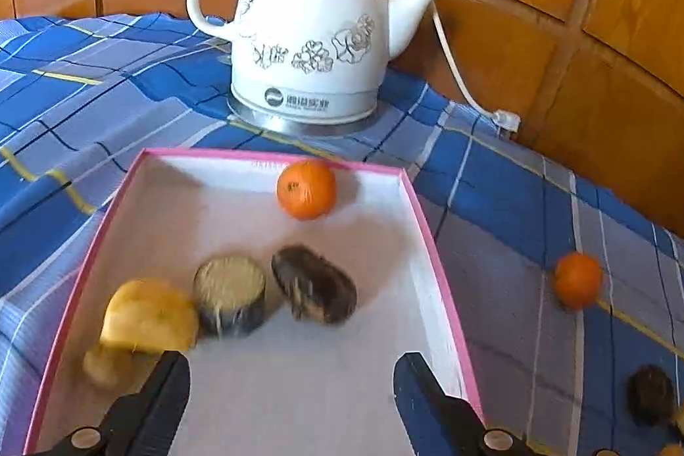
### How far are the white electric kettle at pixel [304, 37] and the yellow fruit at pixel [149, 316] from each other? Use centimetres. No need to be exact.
about 24 cm

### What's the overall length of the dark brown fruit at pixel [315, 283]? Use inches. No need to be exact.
about 2 in

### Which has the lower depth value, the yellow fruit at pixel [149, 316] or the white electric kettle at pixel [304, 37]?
the yellow fruit

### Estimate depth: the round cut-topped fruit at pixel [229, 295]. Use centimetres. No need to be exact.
about 19 cm

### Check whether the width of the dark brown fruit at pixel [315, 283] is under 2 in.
yep

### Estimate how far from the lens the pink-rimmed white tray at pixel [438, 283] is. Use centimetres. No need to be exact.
about 20 cm

